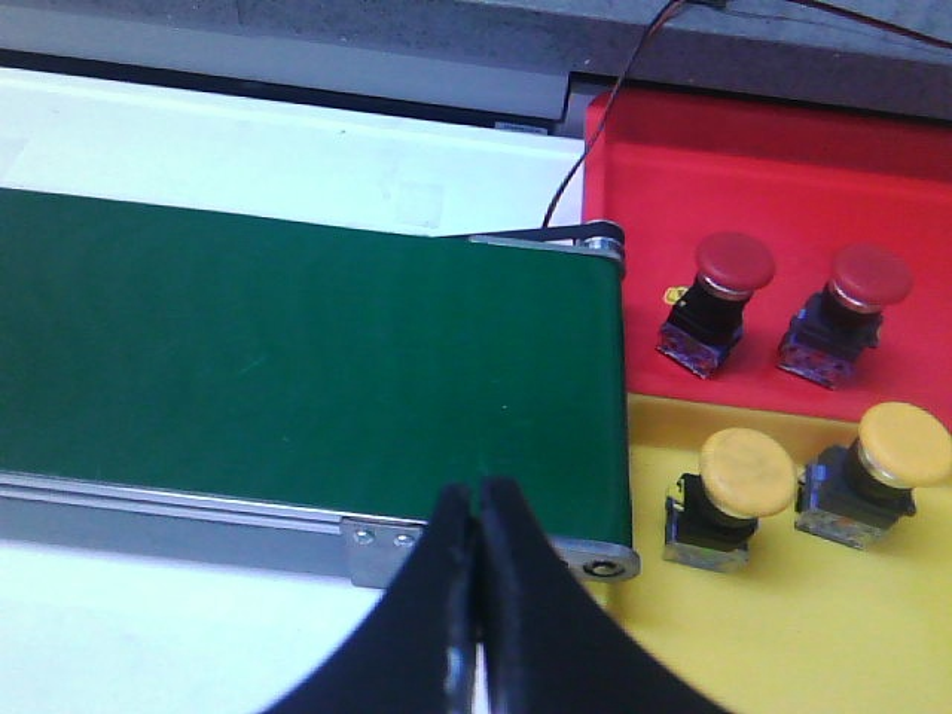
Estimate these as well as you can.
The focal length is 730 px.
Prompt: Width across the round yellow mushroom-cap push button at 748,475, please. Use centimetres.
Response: 3.7 centimetres

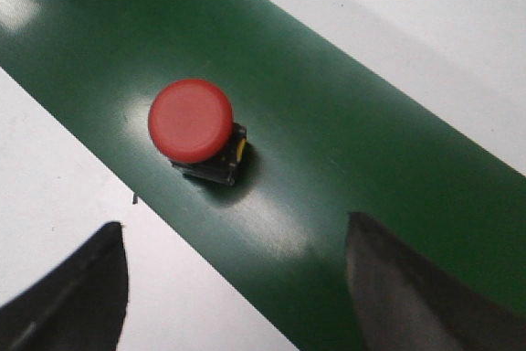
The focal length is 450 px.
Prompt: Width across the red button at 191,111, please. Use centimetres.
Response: 3.7 centimetres

